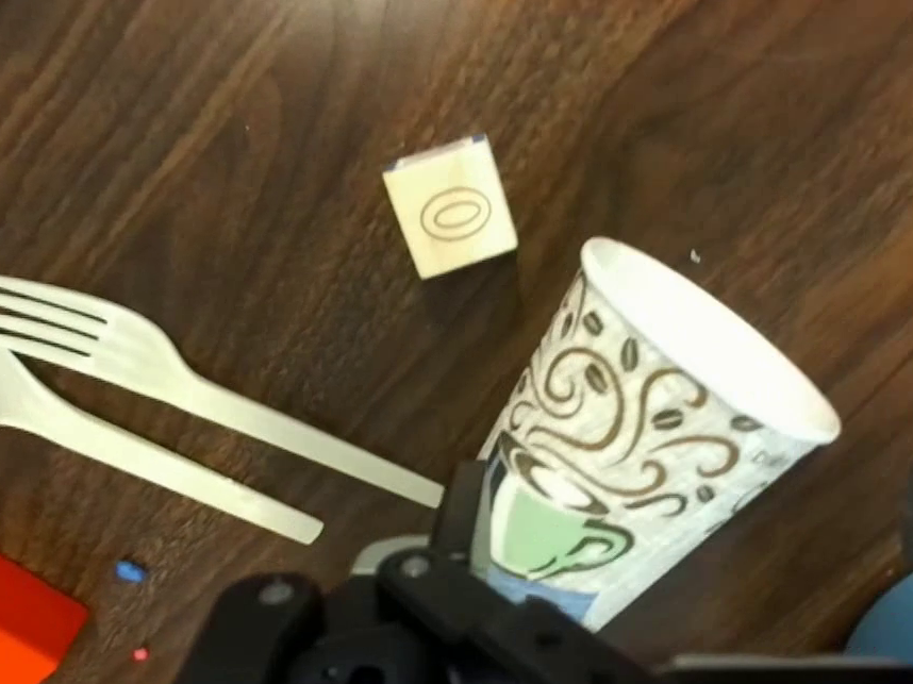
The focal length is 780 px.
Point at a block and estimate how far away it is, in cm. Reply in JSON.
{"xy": [444, 182], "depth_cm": 21.1}
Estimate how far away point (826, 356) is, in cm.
28.1
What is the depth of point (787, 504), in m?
0.305
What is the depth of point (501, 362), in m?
0.264
